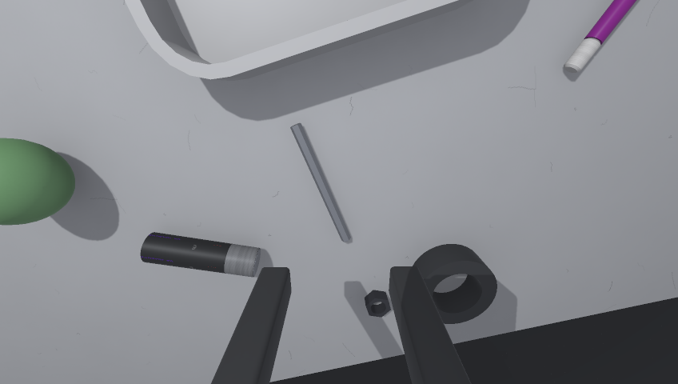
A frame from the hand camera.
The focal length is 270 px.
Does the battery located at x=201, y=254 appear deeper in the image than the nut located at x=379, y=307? no
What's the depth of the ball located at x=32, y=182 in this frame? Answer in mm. 123
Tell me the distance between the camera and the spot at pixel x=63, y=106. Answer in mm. 140
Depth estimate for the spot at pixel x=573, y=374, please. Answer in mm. 1176
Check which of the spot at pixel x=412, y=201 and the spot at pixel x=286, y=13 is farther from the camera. spot at pixel x=412, y=201
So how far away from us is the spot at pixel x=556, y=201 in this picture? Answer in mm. 170
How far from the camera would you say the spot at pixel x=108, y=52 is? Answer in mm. 132
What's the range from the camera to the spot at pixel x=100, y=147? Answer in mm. 149
